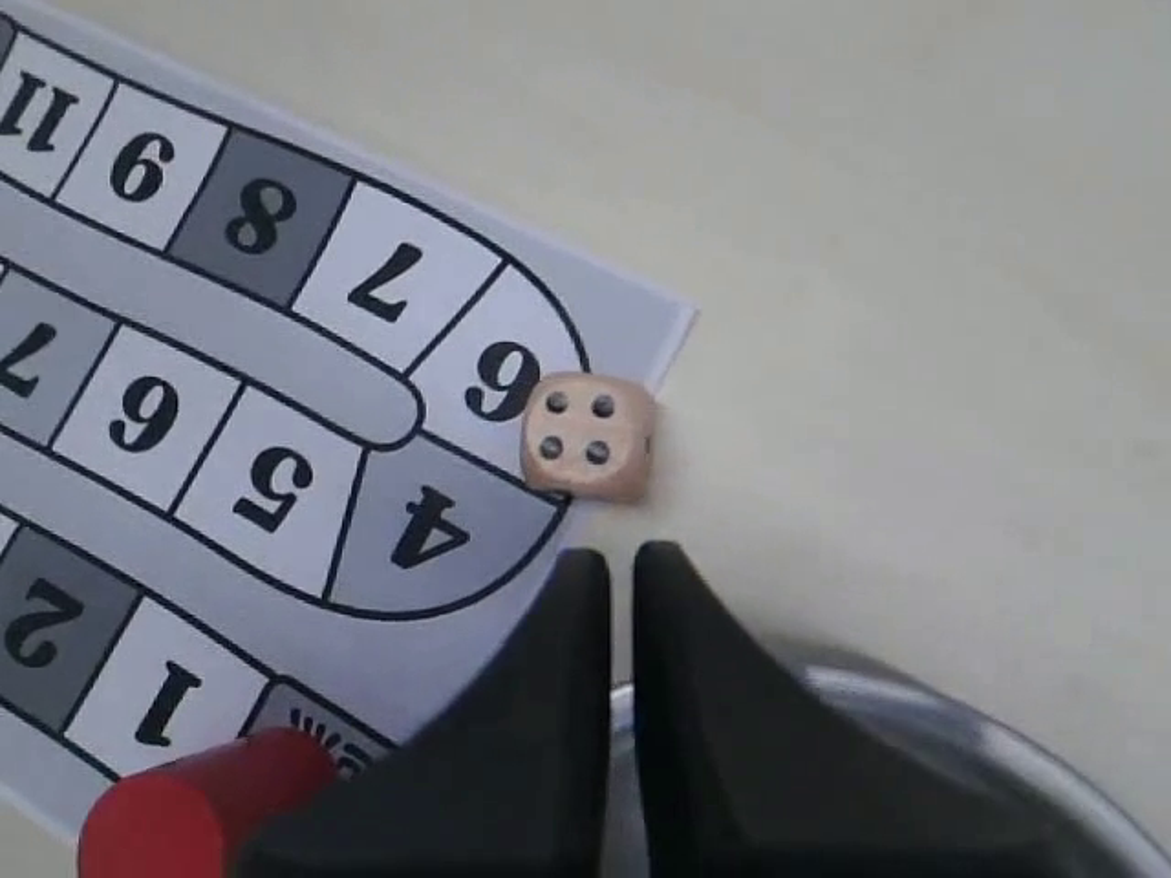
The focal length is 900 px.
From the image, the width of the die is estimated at 3 centimetres.
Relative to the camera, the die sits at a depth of 21 centimetres.
